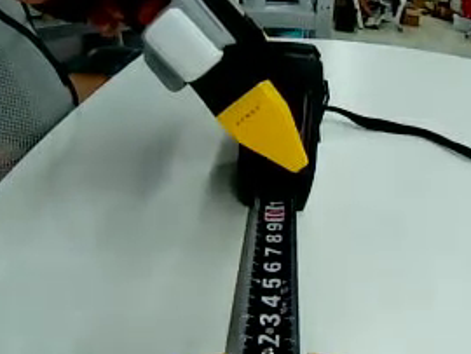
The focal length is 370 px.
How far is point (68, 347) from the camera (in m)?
0.130
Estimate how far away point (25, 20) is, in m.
0.287
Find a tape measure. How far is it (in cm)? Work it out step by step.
Location: (264, 311)
Opposite edges: (236, 300), (297, 300)
Size in the image = 297 - 236 = 61 px
Physical size ≈ 2.5 cm
Depth = focal length × physical size / size in the image = 370 × 2.5 / 61 = 15.2 cm
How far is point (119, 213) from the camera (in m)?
0.205
